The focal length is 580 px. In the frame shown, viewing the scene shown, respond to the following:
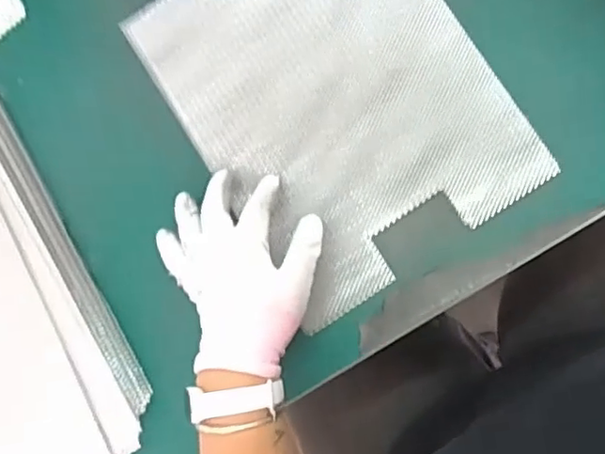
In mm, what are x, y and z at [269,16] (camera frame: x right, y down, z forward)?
(-23, -185, 543)

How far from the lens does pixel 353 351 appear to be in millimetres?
487

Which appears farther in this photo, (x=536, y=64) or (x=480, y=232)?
(x=536, y=64)

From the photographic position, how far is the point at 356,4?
0.515m

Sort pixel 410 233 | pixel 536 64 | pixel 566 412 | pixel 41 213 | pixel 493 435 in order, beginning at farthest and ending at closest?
pixel 41 213 → pixel 536 64 → pixel 410 233 → pixel 493 435 → pixel 566 412

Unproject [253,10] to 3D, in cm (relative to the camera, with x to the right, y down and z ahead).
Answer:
(-3.7, -19.1, 54.7)

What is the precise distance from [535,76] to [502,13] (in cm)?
6.8

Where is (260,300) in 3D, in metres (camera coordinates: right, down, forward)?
(-0.027, 0.056, 0.460)

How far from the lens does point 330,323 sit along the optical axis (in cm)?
49.3

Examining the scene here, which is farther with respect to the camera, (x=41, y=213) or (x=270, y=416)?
(x=41, y=213)

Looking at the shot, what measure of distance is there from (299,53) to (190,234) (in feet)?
0.599

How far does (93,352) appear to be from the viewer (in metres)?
0.542

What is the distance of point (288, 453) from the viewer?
439 mm

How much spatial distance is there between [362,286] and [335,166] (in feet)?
0.343

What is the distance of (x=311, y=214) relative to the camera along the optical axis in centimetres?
47.5

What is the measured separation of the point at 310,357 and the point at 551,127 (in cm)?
31.2

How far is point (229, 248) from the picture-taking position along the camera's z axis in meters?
0.490

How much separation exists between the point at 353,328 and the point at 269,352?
3.21 inches

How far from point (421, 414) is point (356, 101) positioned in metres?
0.336

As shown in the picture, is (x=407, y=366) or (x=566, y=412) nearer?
(x=566, y=412)

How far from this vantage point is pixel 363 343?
484 mm

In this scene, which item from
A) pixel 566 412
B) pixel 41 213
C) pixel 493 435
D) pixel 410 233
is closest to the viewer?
pixel 566 412

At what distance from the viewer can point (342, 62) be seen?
51.6 cm
